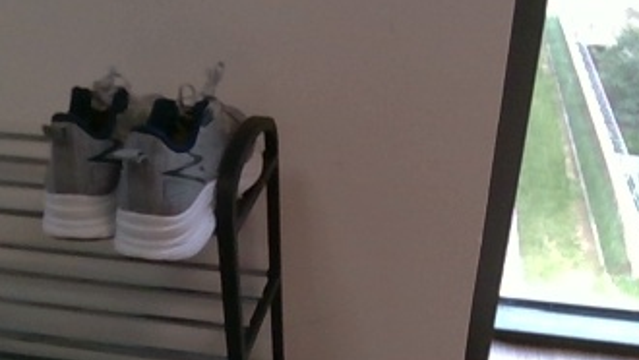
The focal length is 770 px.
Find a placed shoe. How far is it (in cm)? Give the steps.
Pixel: (86, 134)
Endpoints: (85, 239), (88, 90)
Apparent span = √((88 - 85)² + (239 - 90)²) = 149 px
Real span ≈ 13.3 cm
Depth = focal length × real span / apparent span = 770 × 13.3 / 149 = 68.7 cm
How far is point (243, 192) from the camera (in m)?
0.787
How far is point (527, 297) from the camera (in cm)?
136.1
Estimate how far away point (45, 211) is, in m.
0.710
